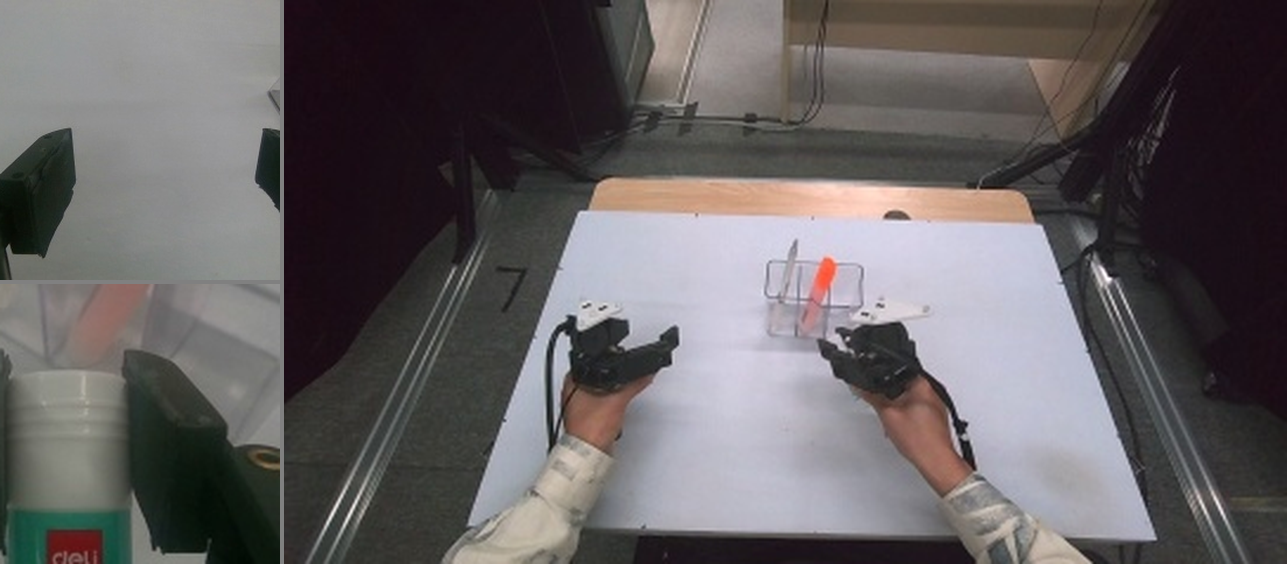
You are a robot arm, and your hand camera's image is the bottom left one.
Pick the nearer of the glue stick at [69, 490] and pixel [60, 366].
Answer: The glue stick at [69, 490].
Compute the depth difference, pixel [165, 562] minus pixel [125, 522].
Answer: Approximately 0.075 m.
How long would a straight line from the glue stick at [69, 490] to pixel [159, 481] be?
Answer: Approximately 0.017 m.
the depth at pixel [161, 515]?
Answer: Approximately 0.085 m.
